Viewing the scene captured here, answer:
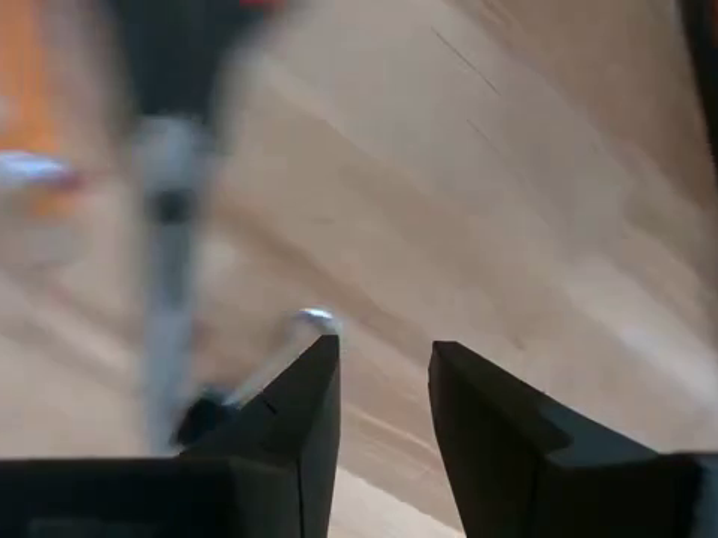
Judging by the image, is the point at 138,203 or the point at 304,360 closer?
the point at 304,360

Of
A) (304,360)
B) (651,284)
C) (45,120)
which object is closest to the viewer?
(304,360)

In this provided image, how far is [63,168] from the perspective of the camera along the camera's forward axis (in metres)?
0.127

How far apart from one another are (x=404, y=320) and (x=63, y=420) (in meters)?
0.110

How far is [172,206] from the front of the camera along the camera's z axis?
132mm

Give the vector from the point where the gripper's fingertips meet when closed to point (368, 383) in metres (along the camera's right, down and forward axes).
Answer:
(-0.004, 0.018, 0.044)

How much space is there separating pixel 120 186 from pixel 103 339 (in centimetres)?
4.6

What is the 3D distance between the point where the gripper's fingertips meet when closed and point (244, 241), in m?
0.055

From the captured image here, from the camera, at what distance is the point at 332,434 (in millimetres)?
86

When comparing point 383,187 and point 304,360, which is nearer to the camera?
point 304,360

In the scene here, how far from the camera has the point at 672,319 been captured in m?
0.158

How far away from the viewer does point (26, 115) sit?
122mm

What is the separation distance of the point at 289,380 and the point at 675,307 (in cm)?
13.7

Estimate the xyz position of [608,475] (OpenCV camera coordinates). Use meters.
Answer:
(0.023, 0.020, 0.046)

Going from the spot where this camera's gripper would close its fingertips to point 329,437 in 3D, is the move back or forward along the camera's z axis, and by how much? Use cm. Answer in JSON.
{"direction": "back", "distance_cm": 2.8}

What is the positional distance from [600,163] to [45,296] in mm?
165

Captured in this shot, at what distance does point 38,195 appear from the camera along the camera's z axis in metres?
0.128

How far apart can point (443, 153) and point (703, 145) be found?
3.09 inches

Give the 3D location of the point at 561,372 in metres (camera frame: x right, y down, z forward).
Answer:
(0.066, 0.034, 0.160)

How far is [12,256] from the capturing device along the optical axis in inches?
5.17

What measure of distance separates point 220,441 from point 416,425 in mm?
110

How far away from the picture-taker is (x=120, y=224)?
0.132 meters

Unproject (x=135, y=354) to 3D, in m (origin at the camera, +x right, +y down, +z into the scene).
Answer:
(-0.067, 0.026, 0.143)

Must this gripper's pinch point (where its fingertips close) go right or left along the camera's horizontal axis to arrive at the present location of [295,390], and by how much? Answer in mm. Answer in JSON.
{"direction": "left", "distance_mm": 18}

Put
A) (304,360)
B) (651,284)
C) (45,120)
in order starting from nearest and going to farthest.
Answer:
(304,360)
(45,120)
(651,284)

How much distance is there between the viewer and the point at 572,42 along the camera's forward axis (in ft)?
0.434

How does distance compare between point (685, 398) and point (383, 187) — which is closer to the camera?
point (383, 187)
